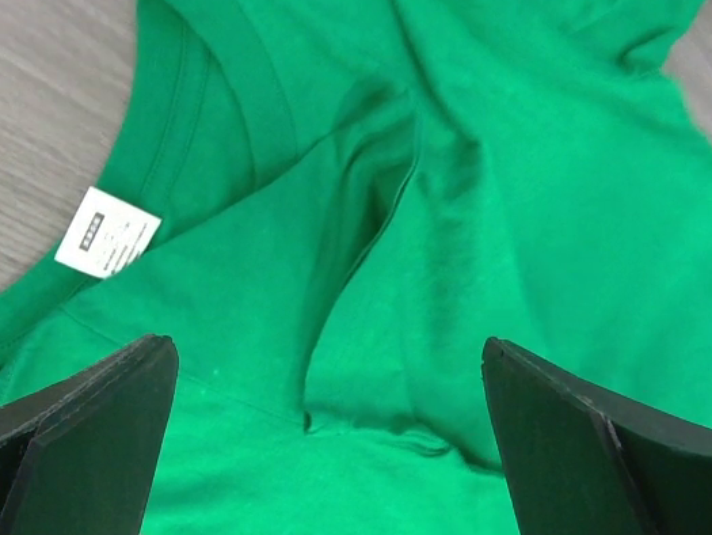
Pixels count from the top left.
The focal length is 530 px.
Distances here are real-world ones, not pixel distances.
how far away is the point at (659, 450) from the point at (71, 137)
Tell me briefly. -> It comes to 8.3 inches.
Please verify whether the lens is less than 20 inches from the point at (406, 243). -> yes
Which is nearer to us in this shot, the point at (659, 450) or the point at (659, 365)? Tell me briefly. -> That's the point at (659, 450).
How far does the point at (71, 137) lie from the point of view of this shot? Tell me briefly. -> Maybe 7.9 inches.
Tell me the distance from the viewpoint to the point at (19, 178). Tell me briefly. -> Its depth is about 7.7 inches.
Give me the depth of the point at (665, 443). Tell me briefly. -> The depth is 2.9 inches.
